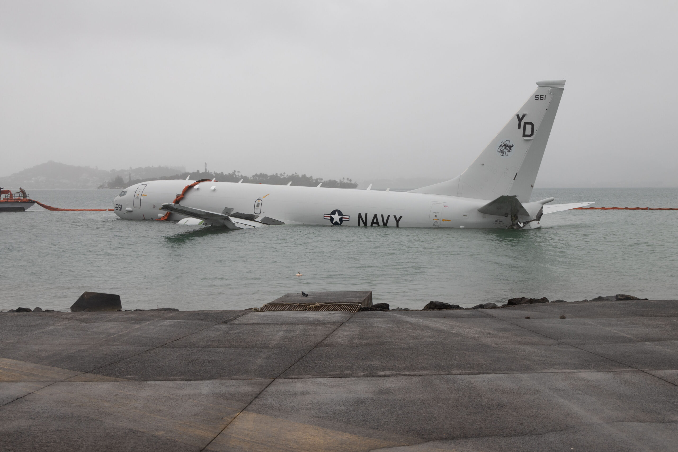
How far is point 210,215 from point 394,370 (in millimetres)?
31294

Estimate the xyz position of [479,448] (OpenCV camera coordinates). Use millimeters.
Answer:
(1088, 1725, 3812)

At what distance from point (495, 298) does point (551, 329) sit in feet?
24.7

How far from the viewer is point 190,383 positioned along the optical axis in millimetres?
5441

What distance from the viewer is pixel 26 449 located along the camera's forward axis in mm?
3816

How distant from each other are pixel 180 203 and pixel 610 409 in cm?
3826

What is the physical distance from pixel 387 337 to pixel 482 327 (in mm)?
1871

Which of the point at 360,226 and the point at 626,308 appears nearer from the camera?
the point at 626,308

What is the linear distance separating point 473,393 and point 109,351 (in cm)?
489

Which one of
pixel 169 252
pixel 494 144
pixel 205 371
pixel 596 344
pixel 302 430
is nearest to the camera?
pixel 302 430

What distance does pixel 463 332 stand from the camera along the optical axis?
800 cm

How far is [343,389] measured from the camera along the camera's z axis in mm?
5191

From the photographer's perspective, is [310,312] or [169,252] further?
[169,252]

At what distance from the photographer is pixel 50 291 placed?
17.2m

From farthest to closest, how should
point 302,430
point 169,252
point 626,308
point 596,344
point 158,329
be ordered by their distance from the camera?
point 169,252 → point 626,308 → point 158,329 → point 596,344 → point 302,430

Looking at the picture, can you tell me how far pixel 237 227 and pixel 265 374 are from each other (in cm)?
3175

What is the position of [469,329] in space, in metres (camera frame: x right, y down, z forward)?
(2.20, 1.73, 8.27)

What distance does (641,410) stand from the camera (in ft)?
14.7

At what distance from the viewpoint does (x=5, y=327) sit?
27.4ft

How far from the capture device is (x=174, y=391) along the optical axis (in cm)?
515

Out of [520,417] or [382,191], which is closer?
[520,417]

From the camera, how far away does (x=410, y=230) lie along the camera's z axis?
115ft

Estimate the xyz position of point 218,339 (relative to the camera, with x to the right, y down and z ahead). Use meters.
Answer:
(-1.85, 1.74, 7.56)
